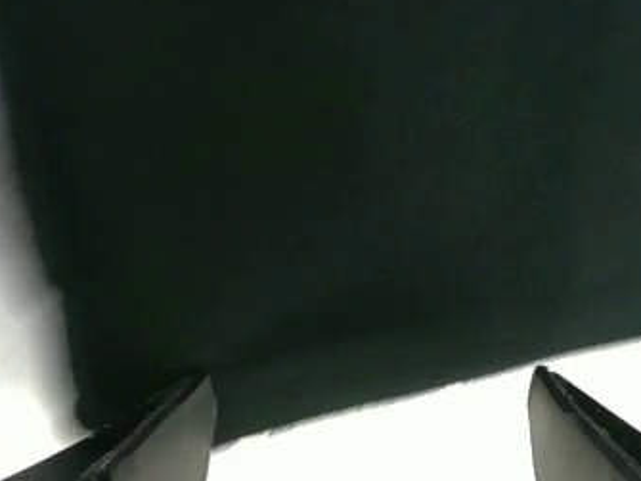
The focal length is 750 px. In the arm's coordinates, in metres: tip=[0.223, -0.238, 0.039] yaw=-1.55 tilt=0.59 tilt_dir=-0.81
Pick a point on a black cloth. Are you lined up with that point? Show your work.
Black cloth: at (387, 115)
Spot straight below the gripper: (310, 328)
Error right in the picture ≈ 0.016 m
Error up in the picture ≈ 0.049 m
Picture right, in the arm's axes = (cos(yaw), sin(yaw)) = (cos(-1.55), sin(-1.55)) = (0.021, -1.000)
Picture up, in the arm's axes = (-sin(yaw), cos(yaw)) = (1.000, 0.021)
Move = error right · picture right + error up · picture up = 0.016 · (0.021, -1.000) + 0.049 · (1.000, 0.021) = (0.049, -0.015) m
Goal = tip + move = (0.223, -0.238) + (0.049, -0.015) = (0.272, -0.253) m
Distance to move = √(0.049² + (-0.015)²) = 0.051 m
Lined up (within 0.02 m)? 0.051 ≥ 0.02, so no
